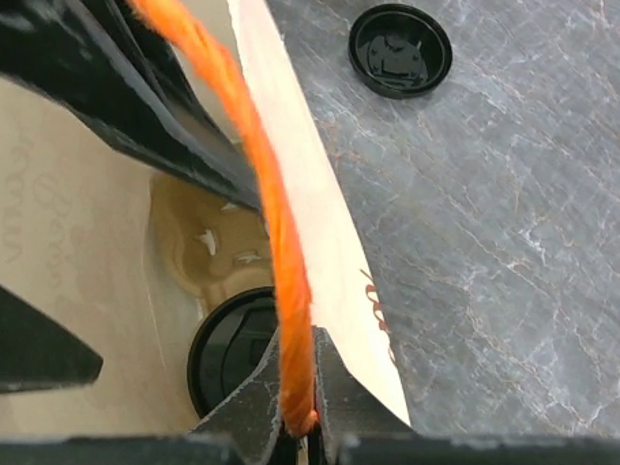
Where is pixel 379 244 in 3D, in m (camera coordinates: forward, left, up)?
(0.435, -0.057, -0.010)

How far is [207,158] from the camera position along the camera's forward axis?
0.388ft

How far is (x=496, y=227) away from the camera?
451mm

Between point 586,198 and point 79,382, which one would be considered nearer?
point 79,382

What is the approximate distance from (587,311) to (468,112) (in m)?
0.20

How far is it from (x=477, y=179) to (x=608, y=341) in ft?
0.57

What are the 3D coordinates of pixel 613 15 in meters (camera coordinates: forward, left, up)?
(0.525, -0.295, 0.210)

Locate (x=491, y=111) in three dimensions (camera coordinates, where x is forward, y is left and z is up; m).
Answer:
(0.480, -0.161, 0.107)

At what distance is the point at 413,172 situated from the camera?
0.46 metres

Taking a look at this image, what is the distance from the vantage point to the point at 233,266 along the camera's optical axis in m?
0.40

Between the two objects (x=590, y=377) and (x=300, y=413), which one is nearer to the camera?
(x=300, y=413)

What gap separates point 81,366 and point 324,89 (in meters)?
0.36

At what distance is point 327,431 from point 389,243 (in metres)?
0.36

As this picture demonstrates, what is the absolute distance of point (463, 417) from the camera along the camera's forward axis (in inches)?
15.94

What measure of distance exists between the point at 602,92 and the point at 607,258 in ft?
0.53

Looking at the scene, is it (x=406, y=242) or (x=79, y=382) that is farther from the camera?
(x=406, y=242)

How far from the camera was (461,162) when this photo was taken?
0.46 m

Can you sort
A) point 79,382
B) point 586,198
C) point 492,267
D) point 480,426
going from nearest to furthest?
point 79,382 < point 480,426 < point 492,267 < point 586,198

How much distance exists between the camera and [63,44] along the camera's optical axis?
8.2 centimetres

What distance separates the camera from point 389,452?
33 mm

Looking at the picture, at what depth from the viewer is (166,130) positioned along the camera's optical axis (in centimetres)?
10.5

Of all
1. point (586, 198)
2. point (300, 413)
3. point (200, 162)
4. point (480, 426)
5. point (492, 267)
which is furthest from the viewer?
point (586, 198)

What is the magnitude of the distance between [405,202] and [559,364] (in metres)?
0.18
